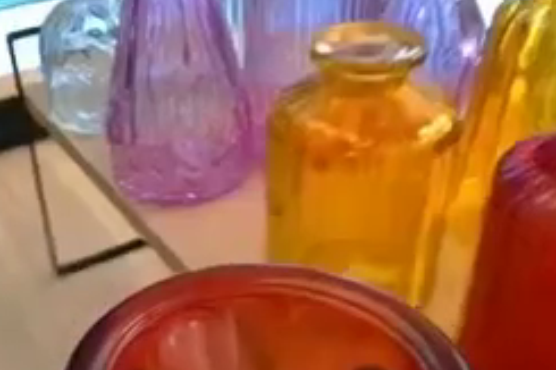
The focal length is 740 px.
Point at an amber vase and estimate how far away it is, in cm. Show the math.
Location: (359, 125)
Opposite edges: (268, 143), (445, 171)
Apparent size = √((445 − 268)² + (171 − 143)²) = 179 px
Actual size ≈ 5.7 cm
Distance from the camera = focal length × actual size / apparent size = 740 × 5.7 / 179 = 23.6 cm
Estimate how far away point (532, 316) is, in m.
0.174
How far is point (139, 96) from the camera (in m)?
0.318
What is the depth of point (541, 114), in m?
0.252
